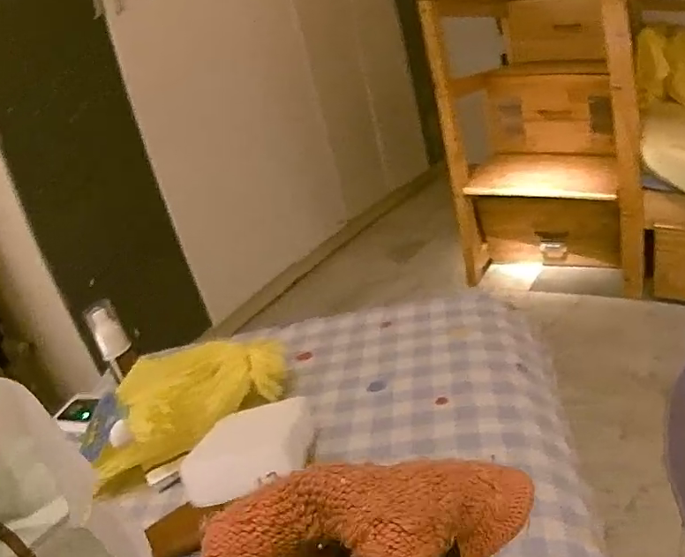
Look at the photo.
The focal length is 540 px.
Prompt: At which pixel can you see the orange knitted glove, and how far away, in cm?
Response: (381, 526), 9.7 cm

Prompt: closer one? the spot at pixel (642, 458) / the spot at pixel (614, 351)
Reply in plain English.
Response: The spot at pixel (642, 458), by the look of it.

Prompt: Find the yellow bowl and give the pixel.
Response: This image doesn't seem to have a yellow bowl in it.

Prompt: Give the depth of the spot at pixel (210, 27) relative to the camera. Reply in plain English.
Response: 147.9 cm, roughly.

